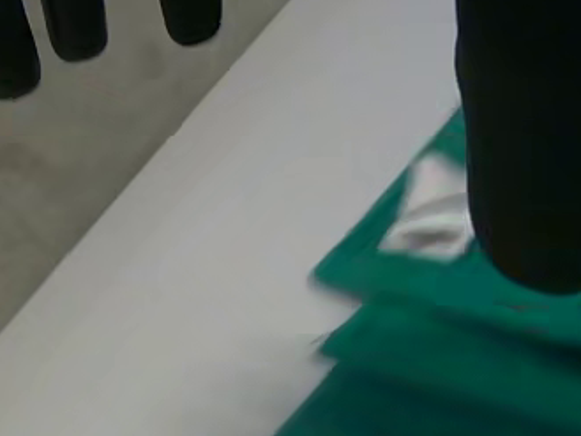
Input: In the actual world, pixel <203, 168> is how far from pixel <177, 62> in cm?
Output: 20.6
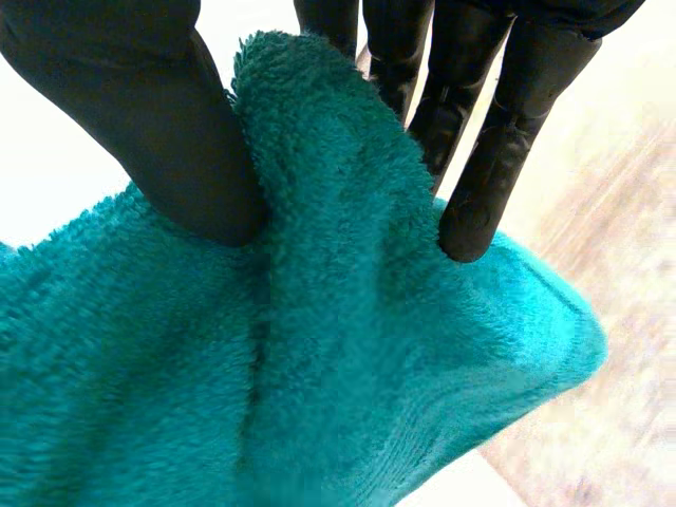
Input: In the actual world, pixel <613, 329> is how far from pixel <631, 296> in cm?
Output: 4.7
